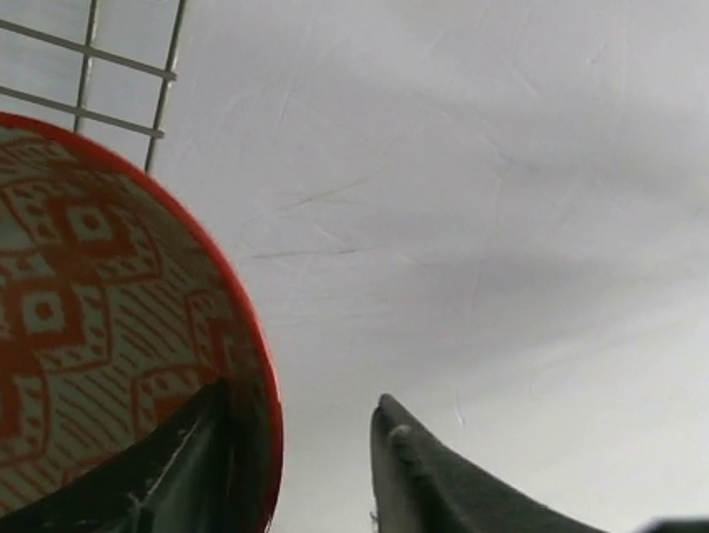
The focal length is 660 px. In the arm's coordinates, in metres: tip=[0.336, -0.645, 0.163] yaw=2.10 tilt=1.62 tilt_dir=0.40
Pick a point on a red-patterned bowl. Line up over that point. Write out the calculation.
Red-patterned bowl: at (5, 303)
Going straight down, the gripper lands at: (216, 378)
Offset right in the picture ≈ -0.013 m
Offset up in the picture ≈ -0.016 m (measured parallel to the ground, though from here the point appears above the landing spot)
Picture right, in the arm's axes = (cos(yaw), sin(yaw)) = (cos(2.10), sin(2.10)) = (-0.505, 0.863)
Picture up, in the arm's axes = (-sin(yaw), cos(yaw)) = (-0.863, -0.505)
Move = offset right × picture right + offset up × picture up = -0.013 × (-0.505, 0.863) + (-0.016) × (-0.863, -0.505) = (0.020, -0.003) m
Target = tip + move = (0.336, -0.645) + (0.020, -0.003) = (0.356, -0.648) m
Length of the move = √(0.020² + (-0.003)²) = 0.02022 m
Lined up already (within 0.02 m)? 0.02022 ≥ 0.02, so no
